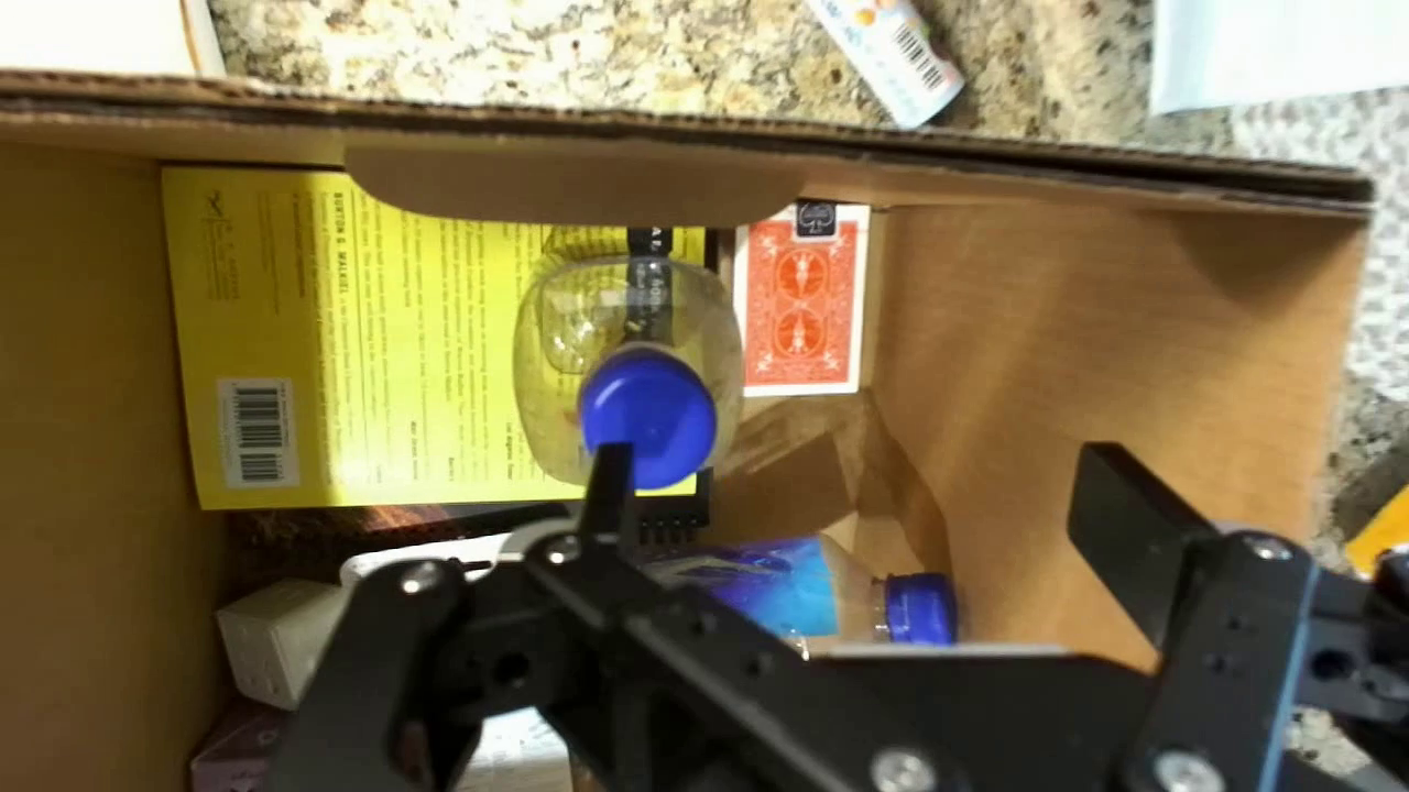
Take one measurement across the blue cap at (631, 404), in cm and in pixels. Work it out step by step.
Actual size ≈ 3.2 cm
Endpoints: (591, 375), (706, 458)
Apparent size = √((706 - 591)² + (458 - 375)²) = 142 px
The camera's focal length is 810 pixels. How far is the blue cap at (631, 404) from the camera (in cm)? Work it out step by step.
Depth = focal length · actual size / apparent size = 810 · 3.2 / 142 = 18.3 cm
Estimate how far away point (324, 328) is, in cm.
32.6
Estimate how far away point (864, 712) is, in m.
0.076
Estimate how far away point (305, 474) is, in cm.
33.9
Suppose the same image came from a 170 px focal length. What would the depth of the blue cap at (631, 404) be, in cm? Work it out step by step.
Depth = focal length · actual size / apparent size = 170 · 3.2 / 142 = 3.8 cm
